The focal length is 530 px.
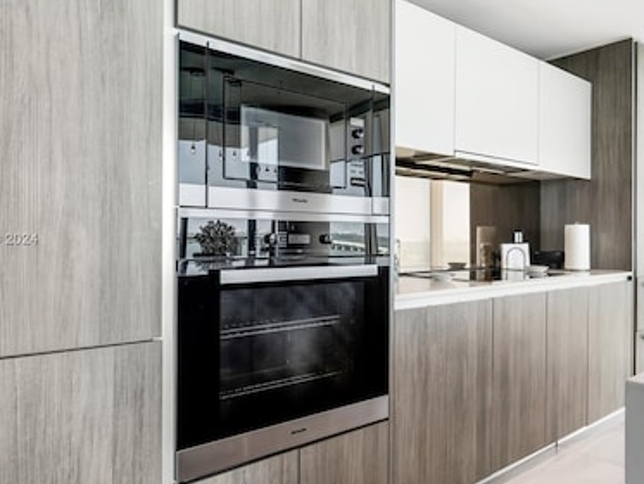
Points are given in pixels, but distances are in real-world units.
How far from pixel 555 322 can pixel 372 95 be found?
1.53 m

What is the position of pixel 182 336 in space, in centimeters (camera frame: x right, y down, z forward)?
(-37, 25, 146)

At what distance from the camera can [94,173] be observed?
134 centimetres

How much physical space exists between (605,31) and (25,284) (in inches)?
128

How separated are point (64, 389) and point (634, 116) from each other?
3298mm

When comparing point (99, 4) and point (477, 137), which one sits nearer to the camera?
point (99, 4)

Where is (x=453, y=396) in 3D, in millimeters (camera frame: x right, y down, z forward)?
(535, 624, 2100)

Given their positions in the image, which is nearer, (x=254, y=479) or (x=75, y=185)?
(x=75, y=185)

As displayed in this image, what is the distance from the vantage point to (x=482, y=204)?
10.7ft

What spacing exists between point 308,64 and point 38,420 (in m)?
1.23

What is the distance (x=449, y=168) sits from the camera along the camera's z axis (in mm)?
2894

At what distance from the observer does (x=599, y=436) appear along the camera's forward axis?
2.88 meters

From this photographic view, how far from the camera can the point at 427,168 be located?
2.80 metres

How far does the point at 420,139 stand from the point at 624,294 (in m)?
1.79

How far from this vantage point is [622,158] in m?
3.14

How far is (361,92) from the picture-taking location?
185 cm

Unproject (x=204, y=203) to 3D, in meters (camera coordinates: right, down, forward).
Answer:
(-0.32, -0.11, 1.50)

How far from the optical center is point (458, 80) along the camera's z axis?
2421 millimetres

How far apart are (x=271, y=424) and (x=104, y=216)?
768mm

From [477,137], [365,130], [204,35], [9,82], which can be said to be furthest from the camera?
[477,137]

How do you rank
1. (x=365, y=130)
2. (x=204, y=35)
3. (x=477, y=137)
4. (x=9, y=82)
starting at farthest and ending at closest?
(x=477, y=137) > (x=365, y=130) > (x=204, y=35) > (x=9, y=82)

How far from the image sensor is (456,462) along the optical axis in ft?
6.95
